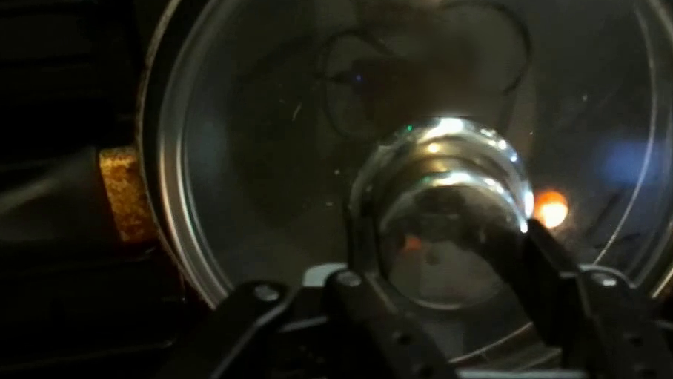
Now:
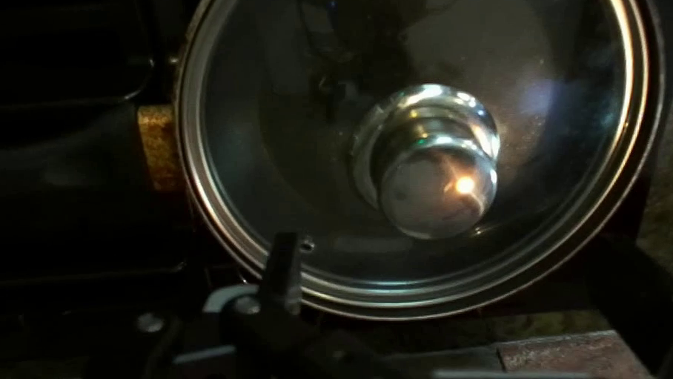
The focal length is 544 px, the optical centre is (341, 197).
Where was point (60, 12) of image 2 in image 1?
[46, 72]
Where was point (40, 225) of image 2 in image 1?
[12, 305]
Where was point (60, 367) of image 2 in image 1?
out of view
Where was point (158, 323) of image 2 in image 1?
on the gripper
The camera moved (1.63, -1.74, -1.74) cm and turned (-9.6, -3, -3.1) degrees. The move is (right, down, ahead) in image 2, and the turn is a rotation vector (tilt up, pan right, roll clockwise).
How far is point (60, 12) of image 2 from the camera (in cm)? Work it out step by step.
Match in image 1: (46, 72)
Lens distortion: small
With the camera's turn undone = (46, 72) rotated by (9.6, 3, 3.1) degrees = (76, -40)
Shift in y = -40 − 12 = -52 px
Pixels from centre = -40 − 197 = -237 px
Depth = (focal length × move down − pixels from centre × move ahead) / shift = (544 × (-1.74) − (-237) × (-1.74)) / (-52) = (-946.56 − 412.38) / (-52) = -1358.94 / (-52) = 26.1 cm
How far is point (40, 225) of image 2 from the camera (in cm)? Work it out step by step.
Match in image 1: (12, 305)
Lens distortion: small
With the camera's turn undone = (12, 305) rotated by (9.6, 3, 3.1) degrees = (52, 194)
Shift in y = 194 − 225 = -31 px
Pixels from centre = 194 − 197 = -3 px
Depth = (focal length × move down − pixels from centre × move ahead) / shift = (544 × (-1.74) − (-3) × (-1.74)) / (-31) = (-946.56 − 5.22) / (-31) = -951.78 / (-31) = 30.7 cm
